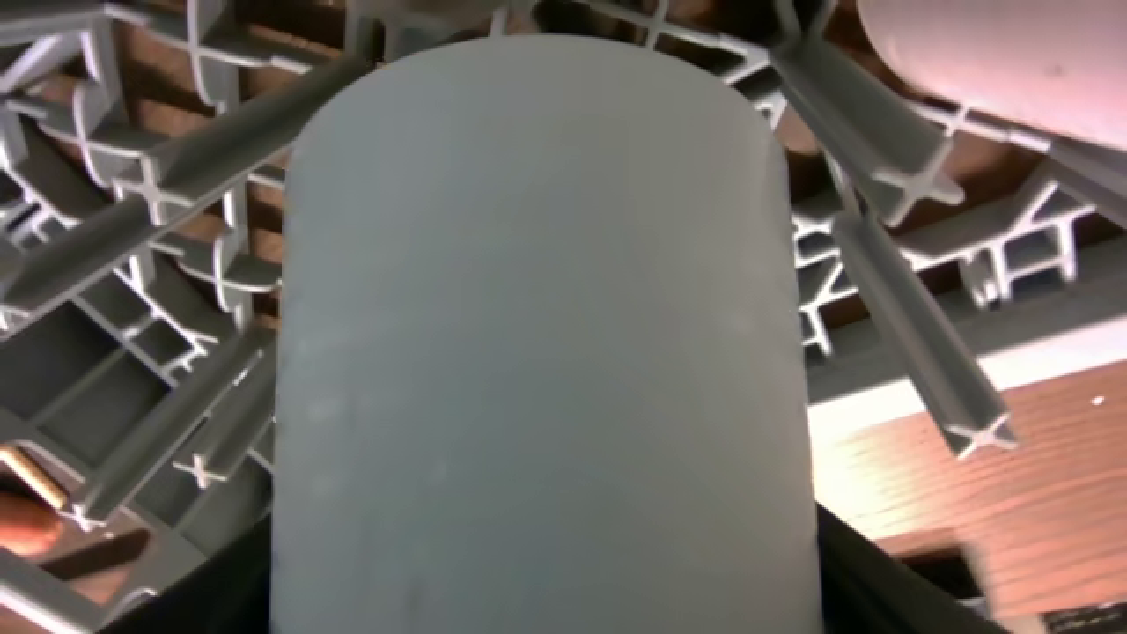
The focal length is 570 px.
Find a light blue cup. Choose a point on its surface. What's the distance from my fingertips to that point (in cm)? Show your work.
Where the fingertips would meet: at (556, 524), depth ~ 9.5 cm
Light blue cup: at (537, 335), depth ~ 5.8 cm
Ahead = object depth - fingertip depth = 5.8 - 9.5 = -3.7 cm
Right of the fingertips ~ -0.2 cm
Down from the fingertips ~ -3.3 cm
Total distance = sqrt(ahead**2 + right**2 + down**2) = sqrt((-3.7)**2 + (-0.2)**2 + (-3.3)**2) = 5.0 cm
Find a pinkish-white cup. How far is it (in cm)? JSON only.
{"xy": [1013, 55], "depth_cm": 8.3}
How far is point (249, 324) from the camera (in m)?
0.221
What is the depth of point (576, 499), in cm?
5.6
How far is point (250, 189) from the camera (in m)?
0.197
